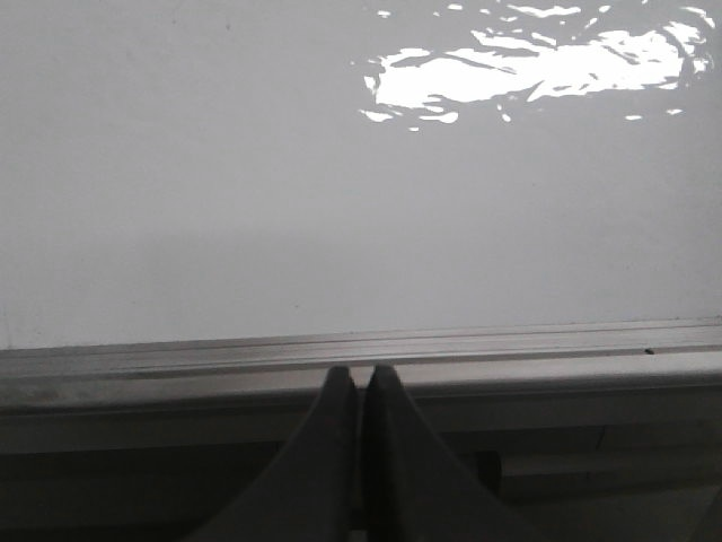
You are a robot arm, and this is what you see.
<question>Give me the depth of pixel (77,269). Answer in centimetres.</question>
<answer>Around 18.5 centimeters.</answer>
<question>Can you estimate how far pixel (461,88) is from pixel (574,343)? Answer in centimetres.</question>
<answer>roughly 9.5 centimeters</answer>
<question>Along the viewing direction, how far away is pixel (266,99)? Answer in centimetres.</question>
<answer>I'd estimate 19.5 centimeters.</answer>
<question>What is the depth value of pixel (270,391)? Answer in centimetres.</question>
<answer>Close to 17.7 centimeters.</answer>
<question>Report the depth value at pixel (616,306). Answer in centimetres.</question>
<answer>About 18.4 centimeters from the camera.</answer>
